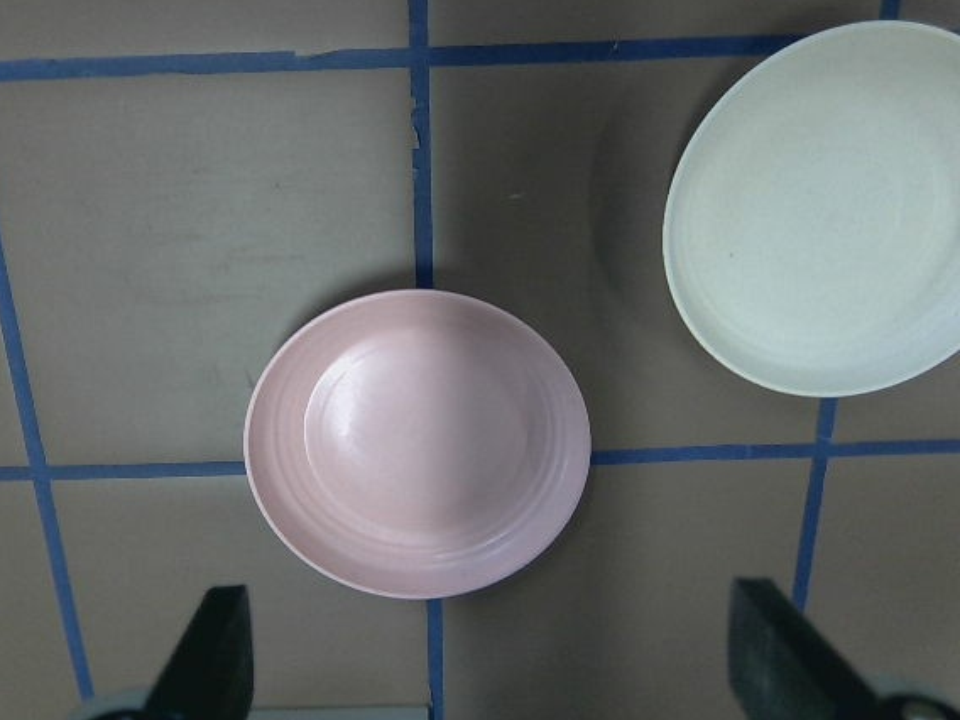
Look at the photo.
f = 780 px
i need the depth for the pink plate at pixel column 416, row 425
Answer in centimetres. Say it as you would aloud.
Forty-eight centimetres.
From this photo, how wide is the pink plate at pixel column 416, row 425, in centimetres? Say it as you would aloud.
Twenty centimetres.
